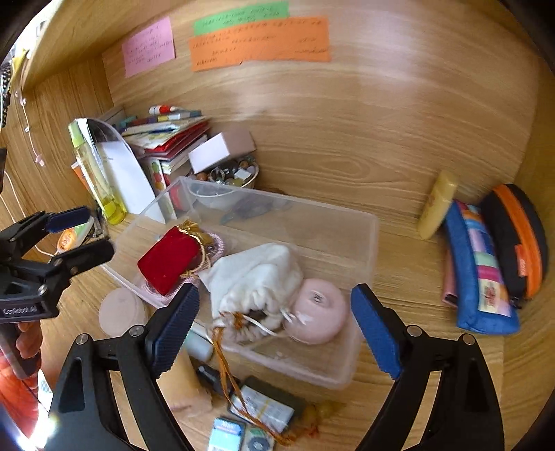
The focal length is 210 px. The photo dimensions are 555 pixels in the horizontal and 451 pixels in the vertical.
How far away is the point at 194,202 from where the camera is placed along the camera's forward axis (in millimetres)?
296

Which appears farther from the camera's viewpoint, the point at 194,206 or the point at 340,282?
the point at 194,206

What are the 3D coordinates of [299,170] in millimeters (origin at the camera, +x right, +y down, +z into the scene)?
(38, -91, 321)

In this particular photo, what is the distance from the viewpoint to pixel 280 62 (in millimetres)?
213

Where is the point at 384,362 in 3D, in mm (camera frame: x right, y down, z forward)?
(42, 50, 62)

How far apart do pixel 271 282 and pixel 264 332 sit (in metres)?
0.039

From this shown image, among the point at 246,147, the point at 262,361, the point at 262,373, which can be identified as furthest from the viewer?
the point at 246,147

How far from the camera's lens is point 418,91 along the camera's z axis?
17.3cm

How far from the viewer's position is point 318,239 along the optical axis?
24.8 centimetres

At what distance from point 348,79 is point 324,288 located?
0.240 m

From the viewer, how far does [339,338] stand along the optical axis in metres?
0.184

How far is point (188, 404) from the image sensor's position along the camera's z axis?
11.0 cm

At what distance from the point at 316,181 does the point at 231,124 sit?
162 mm

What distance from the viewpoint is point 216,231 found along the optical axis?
0.983ft

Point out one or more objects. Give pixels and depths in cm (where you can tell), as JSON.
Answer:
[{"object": "pink round case", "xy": [320, 316], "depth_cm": 16.5}, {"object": "yellow tube", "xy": [437, 205], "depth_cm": 21.6}, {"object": "red velvet pouch", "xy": [166, 260], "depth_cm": 20.6}, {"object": "white drawstring pouch", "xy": [258, 284], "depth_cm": 16.3}, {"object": "clear plastic bin", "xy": [333, 364]}]

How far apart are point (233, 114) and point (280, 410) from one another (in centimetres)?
36.0

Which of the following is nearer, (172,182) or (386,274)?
(386,274)

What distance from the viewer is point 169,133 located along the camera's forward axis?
243 mm
